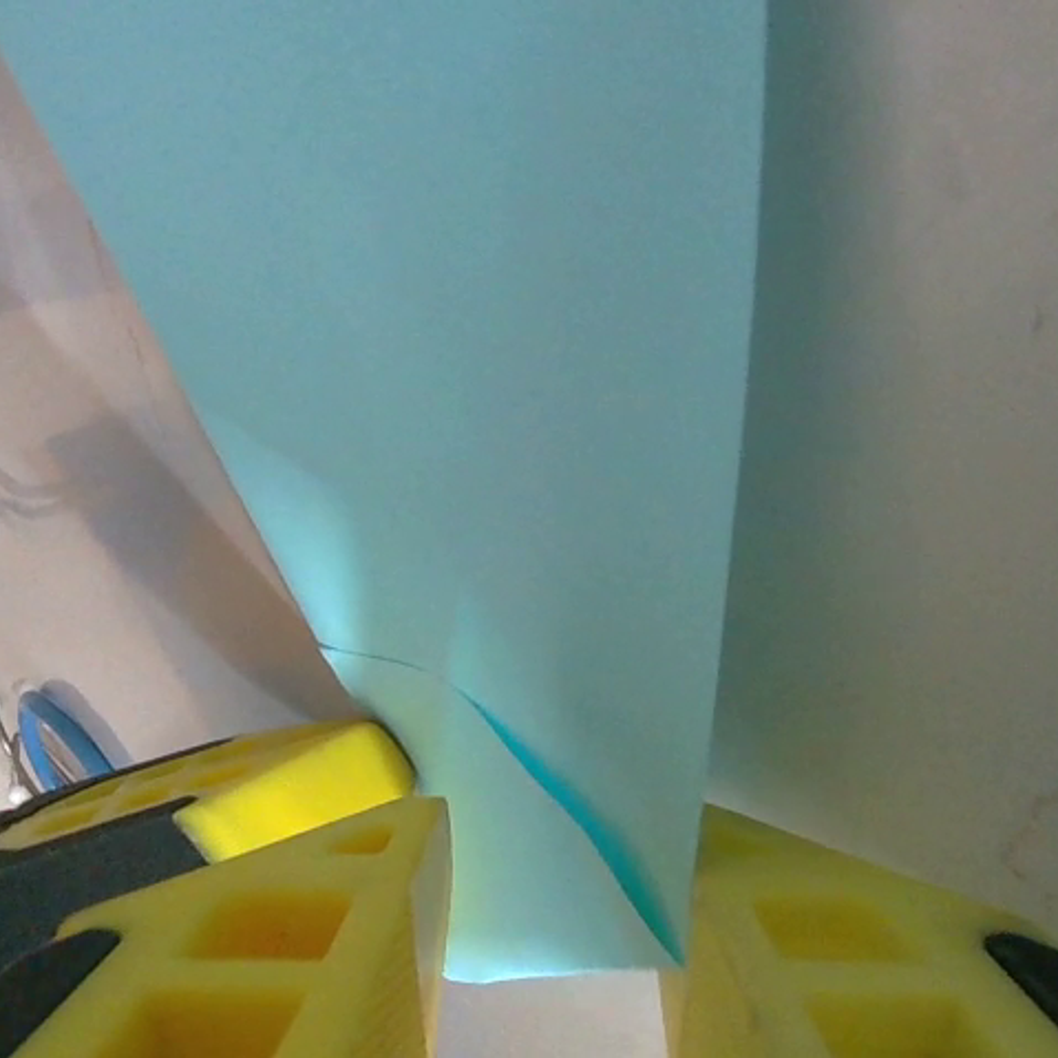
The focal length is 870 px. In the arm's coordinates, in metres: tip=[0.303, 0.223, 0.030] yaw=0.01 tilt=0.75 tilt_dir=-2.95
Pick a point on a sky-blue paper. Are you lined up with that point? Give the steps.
Sky-blue paper: at (434, 244)
Spot straight below the gripper: (611, 785)
Error right in the image ~ -0.028 m
Error up in the image ~ 0.055 m
Image right, in the arm's axes = (cos(yaw), sin(yaw)) = (cos(0.01), sin(0.01)) = (1.000, 0.010)
Image up, in the arm's axes = (-sin(yaw), cos(yaw)) = (-0.010, 1.000)
Move = error right * image right + error up * image up = -0.028 * (1.000, 0.010) + 0.055 * (-0.010, 1.000) = (-0.029, 0.055) m
New position = tip + move = (0.303, 0.223) + (-0.029, 0.055) = (0.274, 0.278) m
Length of the move = sqrt((-0.029)**2 + 0.055**2) = 0.062 m
Lined up (within 0.02 m)? 0.062 >= 0.02, so no
